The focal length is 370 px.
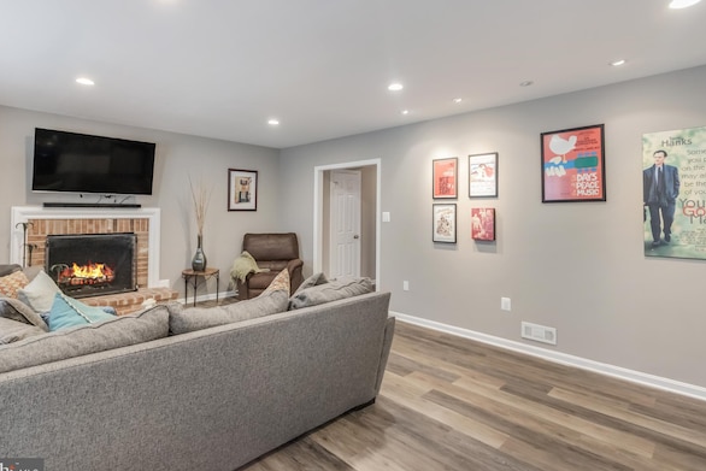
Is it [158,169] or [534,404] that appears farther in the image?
[158,169]

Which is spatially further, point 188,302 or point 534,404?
point 188,302

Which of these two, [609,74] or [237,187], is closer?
[609,74]

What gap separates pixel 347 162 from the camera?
5113 millimetres

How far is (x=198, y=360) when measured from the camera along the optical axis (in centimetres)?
154

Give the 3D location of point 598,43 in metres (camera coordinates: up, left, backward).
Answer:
(1.22, -1.55, -2.35)

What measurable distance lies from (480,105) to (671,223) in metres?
1.85

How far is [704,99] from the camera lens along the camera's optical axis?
269cm

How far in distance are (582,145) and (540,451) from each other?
8.01 feet

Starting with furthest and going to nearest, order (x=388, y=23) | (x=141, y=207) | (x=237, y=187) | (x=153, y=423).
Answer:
(x=237, y=187)
(x=141, y=207)
(x=388, y=23)
(x=153, y=423)

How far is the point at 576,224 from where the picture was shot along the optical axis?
327cm

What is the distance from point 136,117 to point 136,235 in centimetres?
149

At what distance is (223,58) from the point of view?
2572 mm

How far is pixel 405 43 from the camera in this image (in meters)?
2.35

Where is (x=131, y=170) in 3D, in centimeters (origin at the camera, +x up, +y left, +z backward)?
(81, 276, -454)

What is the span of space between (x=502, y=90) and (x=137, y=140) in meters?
4.32

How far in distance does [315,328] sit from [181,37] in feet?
6.46

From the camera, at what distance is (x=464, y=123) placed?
3.93m

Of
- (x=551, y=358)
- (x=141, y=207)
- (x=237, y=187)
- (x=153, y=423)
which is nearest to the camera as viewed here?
(x=153, y=423)

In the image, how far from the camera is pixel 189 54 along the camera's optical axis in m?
2.51

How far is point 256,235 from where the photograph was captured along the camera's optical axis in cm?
567

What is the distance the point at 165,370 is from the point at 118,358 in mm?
186

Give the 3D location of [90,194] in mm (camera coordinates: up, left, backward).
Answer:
(497, 3167, -4388)
